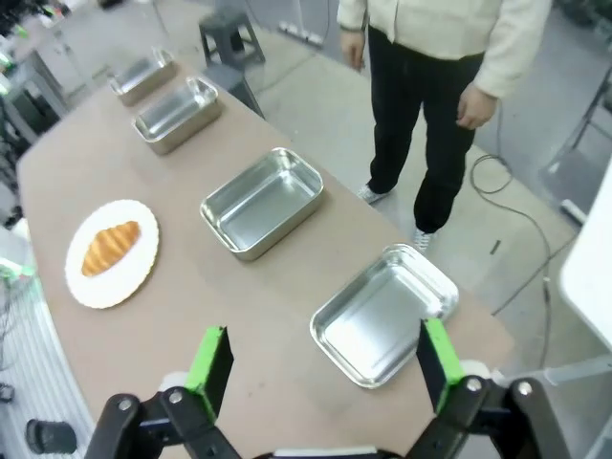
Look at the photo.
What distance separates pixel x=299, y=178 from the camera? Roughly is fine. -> Approximately 60 cm
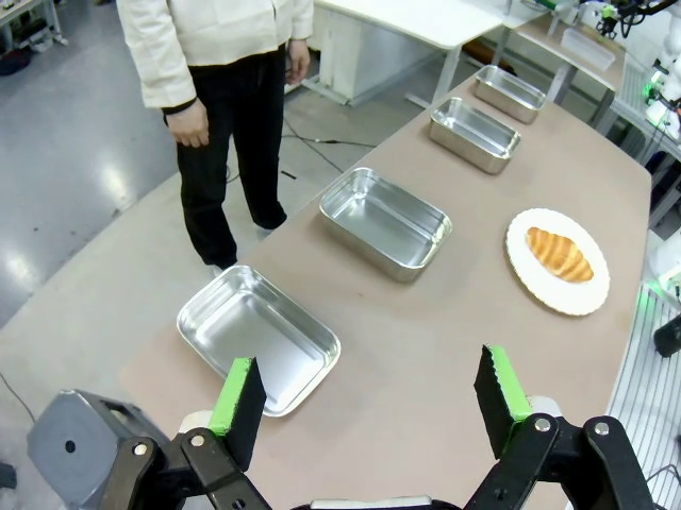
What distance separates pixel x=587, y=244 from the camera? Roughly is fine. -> Approximately 64 cm
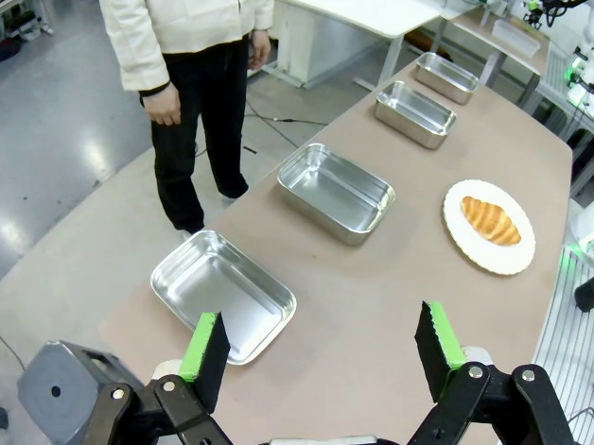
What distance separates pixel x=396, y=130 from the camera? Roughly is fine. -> Approximately 74 cm
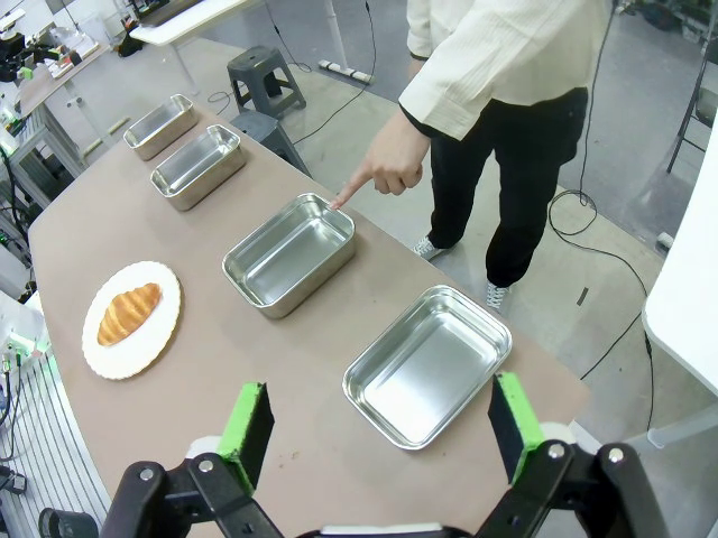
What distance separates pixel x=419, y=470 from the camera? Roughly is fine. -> Approximately 43 cm
